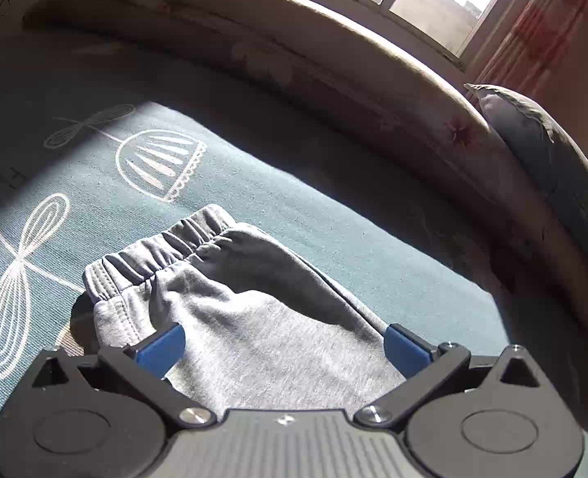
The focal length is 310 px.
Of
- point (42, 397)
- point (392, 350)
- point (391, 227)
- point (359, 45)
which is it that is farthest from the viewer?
point (359, 45)

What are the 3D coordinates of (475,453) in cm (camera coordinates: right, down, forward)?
(3.5, 4.0, 4.0)

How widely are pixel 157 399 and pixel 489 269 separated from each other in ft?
1.813

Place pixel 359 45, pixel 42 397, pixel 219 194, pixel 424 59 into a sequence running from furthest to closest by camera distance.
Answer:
1. pixel 424 59
2. pixel 359 45
3. pixel 219 194
4. pixel 42 397

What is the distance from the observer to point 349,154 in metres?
0.471

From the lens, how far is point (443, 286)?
0.333 m

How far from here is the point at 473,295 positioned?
0.361 m

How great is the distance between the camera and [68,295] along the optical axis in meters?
0.141

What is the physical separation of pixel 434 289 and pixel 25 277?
375 millimetres

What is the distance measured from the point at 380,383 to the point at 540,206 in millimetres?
614

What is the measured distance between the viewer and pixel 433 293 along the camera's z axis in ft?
1.026

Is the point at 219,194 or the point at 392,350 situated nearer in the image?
the point at 392,350

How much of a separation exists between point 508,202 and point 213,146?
0.585 metres

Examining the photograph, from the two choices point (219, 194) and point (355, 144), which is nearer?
point (219, 194)

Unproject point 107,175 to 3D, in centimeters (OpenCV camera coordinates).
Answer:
(-15.1, -5.4, 21.3)

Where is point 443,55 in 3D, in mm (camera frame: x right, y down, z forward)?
(1001, -1230, 1600)

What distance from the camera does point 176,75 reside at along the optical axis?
0.405 m

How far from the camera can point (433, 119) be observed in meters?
0.487

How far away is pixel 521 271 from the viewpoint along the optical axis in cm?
58.0

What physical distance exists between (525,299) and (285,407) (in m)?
0.575

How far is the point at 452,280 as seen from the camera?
1.167ft

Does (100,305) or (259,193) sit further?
(259,193)

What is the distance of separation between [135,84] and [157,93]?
0.134 feet
